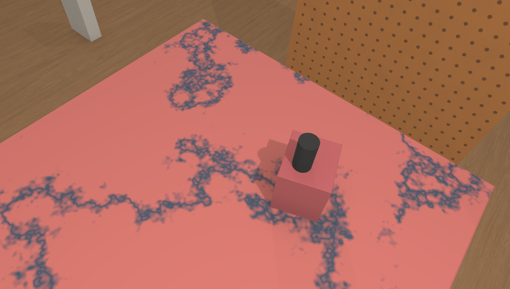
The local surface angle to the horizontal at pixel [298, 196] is 90°.
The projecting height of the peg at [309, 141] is 4 cm.
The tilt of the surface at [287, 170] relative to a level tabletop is 0°.
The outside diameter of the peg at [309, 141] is 2 cm.
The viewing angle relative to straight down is 37°.
